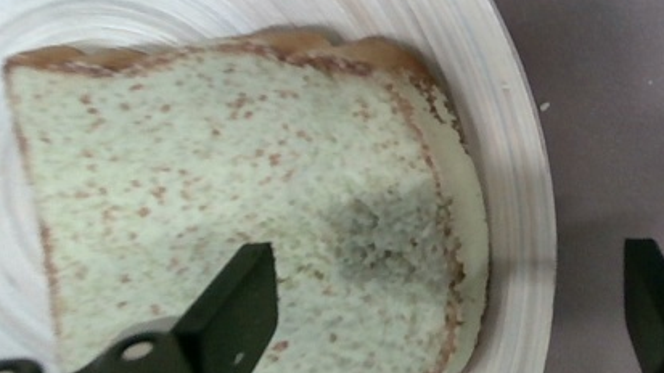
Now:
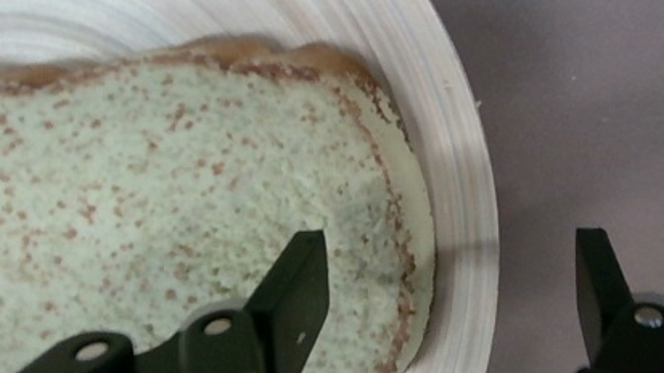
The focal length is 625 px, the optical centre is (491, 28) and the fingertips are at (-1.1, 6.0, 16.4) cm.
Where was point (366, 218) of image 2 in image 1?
[415, 220]
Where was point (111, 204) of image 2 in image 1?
[178, 187]
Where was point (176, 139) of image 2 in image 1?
[236, 127]
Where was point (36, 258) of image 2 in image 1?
[114, 232]
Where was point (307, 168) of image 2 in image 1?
[359, 164]
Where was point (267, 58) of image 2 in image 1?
[323, 51]
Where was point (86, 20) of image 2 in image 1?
[164, 7]
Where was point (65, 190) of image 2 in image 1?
[139, 170]
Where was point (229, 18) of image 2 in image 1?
[292, 8]
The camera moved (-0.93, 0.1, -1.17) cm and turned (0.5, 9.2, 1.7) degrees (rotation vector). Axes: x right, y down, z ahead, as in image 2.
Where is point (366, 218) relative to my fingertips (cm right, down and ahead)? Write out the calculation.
In image 1: (415, 220)
Lens distortion: small
With the camera's turn undone = (415, 220) rotated by (-0.5, -9.2, -1.7) degrees = (316, 236)
Parallax in x = 316 - 366 = -50 px
Pixels from centre = 316 - 491 = -175 px
Depth = (focal length · move right - pixels from centre · move ahead) / parallax = (625 · (-0.93) - (-175) · (-1.17)) / (-50) = (-581.25 - 204.75) / (-50) = -786 / (-50) = 15.7 cm
Right of the camera = (x - centre x) · depth / focal length = (366 - 491) · 15.7 / 625 = -3.1 cm
Down from the camera = (y - centre y) · depth / focal length = (218 - 28) · 15.7 / 625 = 4.8 cm
From the fingertips = (right, down, depth) - fingertips = (-3.1, 4.8, 15.7) - (-1.1, 6.0, 16.4) = (-2.0, -1.2, -0.7) cm
If I closed now, would that point be between the fingertips? maybe
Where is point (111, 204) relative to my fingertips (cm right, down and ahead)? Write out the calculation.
In image 1: (178, 187)
Lens distortion: small
With the camera's turn undone = (178, 187) rotated by (-0.5, -9.2, -1.7) degrees = (45, 221)
Parallax in x = 45 - 111 = -66 px
Pixels from centre = 45 - 491 = -446 px
Depth = (focal length · move right - pixels from centre · move ahead) / parallax = (625 · (-0.93) - (-446) · (-1.17)) / (-66) = (-581.25 - 521.82) / (-66) = -1103.07 / (-66) = 16.7 cm
Right of the camera ≈ -10.3 cm
Down from the camera ≈ 4.8 cm
From the fingertips = (right, down, depth) - fingertips = (-10.3, 4.8, 16.7) - (-1.1, 6.0, 16.4) = (-9.2, -1.2, 0.3) cm
If I closed now, would that point be between the fingertips? no
